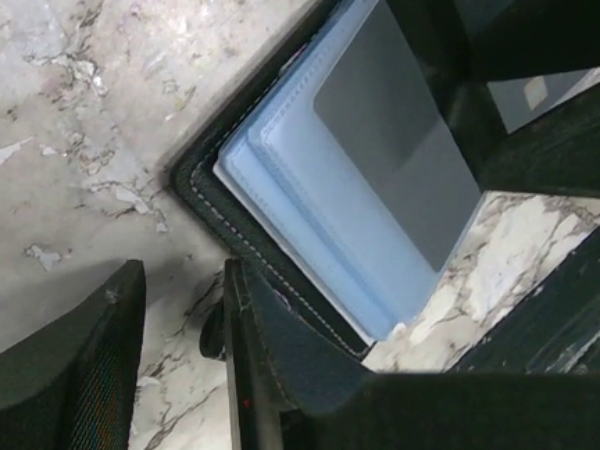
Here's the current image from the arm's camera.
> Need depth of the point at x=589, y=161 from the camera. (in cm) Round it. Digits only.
15
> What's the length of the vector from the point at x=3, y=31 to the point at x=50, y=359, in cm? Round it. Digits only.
7
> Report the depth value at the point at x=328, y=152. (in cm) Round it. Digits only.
16
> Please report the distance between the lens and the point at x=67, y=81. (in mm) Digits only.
122
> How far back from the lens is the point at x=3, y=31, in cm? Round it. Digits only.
11
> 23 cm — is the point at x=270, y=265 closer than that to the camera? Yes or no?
Yes.
